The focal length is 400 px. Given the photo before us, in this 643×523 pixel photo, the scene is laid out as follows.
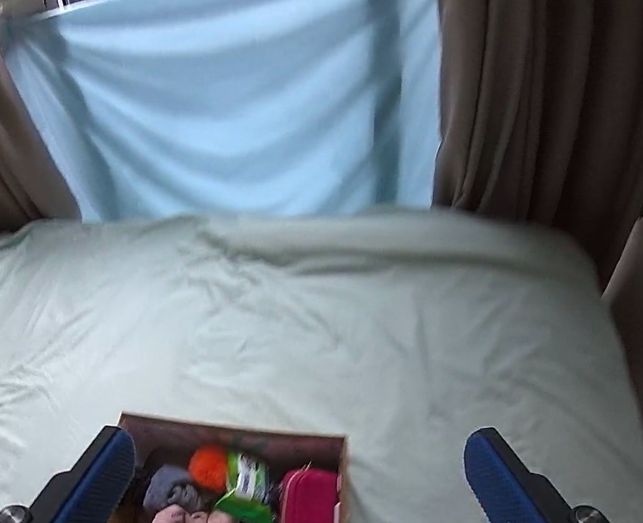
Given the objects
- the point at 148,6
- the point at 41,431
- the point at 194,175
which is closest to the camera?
the point at 41,431

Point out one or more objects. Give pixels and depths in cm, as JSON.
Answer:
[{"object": "light blue sheet", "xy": [230, 95], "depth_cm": 95.9}]

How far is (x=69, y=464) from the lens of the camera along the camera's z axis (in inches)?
18.97

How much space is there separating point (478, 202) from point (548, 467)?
0.578 m

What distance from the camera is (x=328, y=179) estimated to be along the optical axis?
1100 millimetres

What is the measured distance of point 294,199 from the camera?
115.1cm

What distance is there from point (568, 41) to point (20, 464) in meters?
1.315

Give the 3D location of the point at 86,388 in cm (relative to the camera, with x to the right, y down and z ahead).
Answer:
(-42.9, 21.8, 59.8)

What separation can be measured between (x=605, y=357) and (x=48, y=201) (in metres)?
1.515

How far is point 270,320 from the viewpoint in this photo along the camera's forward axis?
69.5cm

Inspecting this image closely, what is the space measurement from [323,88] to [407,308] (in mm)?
593

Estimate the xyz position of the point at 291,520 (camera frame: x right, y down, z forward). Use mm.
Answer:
(-31, 293, 379)

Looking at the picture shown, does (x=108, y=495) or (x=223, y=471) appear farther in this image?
(x=223, y=471)

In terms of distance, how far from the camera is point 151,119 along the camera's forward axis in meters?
1.011

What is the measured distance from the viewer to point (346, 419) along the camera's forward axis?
1.773 feet

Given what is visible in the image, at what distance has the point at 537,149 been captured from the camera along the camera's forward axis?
0.777m

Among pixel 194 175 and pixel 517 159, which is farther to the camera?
pixel 194 175

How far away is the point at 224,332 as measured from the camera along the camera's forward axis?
2.235 feet
